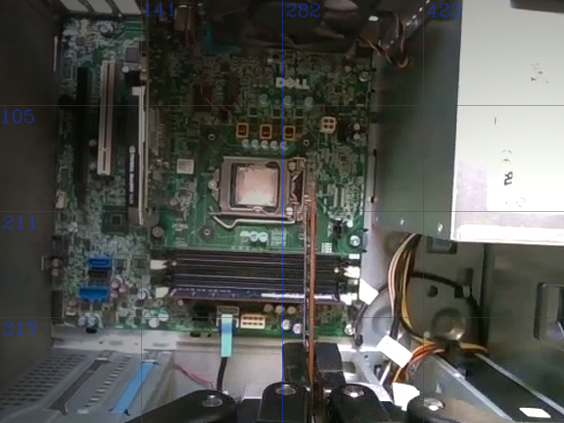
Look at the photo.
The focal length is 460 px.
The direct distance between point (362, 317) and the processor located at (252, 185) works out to 139 mm.
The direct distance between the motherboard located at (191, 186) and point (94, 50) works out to 130 mm.
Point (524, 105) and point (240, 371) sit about 289 mm from each other.
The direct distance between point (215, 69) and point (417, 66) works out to 157 mm.
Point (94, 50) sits 354 mm from the camera.
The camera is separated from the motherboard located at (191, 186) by 362 mm.
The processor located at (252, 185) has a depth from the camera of 359 mm.
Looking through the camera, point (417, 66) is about 289 mm away.
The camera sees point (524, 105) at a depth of 230 mm.
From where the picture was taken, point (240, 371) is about 384 mm away.
